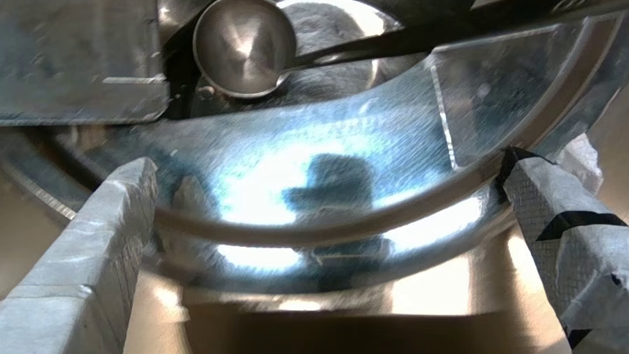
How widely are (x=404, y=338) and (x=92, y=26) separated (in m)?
0.137

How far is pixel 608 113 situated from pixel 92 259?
0.135 metres

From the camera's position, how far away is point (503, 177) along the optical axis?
0.122m

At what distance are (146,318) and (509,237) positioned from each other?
0.108 m

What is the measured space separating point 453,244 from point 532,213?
30 millimetres

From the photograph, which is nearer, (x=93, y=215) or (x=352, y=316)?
(x=93, y=215)

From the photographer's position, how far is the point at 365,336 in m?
0.129

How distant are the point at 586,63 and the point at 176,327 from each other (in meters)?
0.141

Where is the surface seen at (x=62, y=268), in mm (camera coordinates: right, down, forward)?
(-46, 17, 78)

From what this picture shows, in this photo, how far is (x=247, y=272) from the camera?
12.4 centimetres

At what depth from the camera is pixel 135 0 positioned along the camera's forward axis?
0.146 metres

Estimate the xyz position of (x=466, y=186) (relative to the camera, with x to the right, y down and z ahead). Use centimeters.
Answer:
(4.3, 0.3, 12.9)

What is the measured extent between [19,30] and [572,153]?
0.545 ft

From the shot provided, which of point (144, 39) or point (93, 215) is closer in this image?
point (93, 215)

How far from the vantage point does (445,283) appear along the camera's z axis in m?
0.131

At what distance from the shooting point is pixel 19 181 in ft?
0.473

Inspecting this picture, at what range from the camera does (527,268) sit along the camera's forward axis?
0.130m

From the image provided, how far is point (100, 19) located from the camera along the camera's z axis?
0.468 ft

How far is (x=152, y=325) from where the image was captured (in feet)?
0.427

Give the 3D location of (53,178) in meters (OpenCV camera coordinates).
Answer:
(-0.086, 0.000, 0.144)

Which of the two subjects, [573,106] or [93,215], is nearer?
[93,215]
